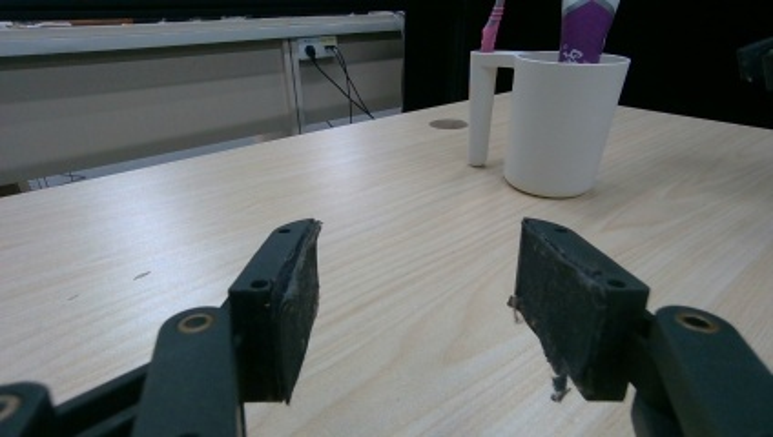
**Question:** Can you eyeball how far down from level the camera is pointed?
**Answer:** 29°

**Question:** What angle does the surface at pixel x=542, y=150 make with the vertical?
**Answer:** 2°

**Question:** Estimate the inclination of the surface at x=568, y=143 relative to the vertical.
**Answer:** 2°

